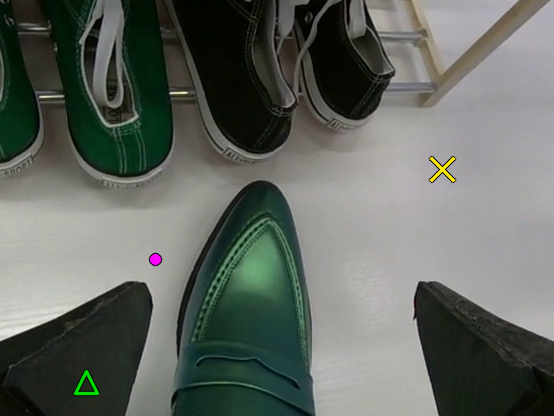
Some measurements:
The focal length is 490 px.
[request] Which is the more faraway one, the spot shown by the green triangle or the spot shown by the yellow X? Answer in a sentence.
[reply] Of the spot shown by the green triangle and the spot shown by the yellow X, the more remote from the camera is the spot shown by the yellow X.
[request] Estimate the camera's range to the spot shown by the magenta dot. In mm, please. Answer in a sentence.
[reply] From the viewpoint of this photo, the spot shown by the magenta dot is 365 mm away.
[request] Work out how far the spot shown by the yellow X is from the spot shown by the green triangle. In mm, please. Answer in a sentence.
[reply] The actual distance between the spot shown by the yellow X and the spot shown by the green triangle is close to 431 mm.
